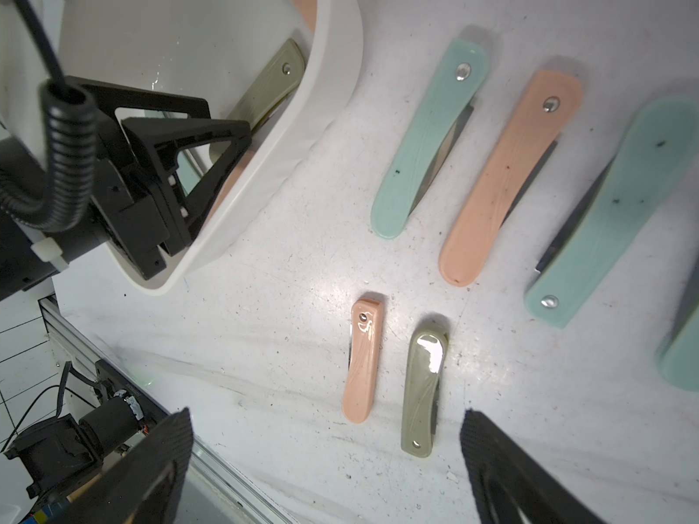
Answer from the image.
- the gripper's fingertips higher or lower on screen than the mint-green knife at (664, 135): lower
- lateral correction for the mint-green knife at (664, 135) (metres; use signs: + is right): 0.128
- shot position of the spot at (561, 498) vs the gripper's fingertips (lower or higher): lower
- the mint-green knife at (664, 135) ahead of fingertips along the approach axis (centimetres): 5.8
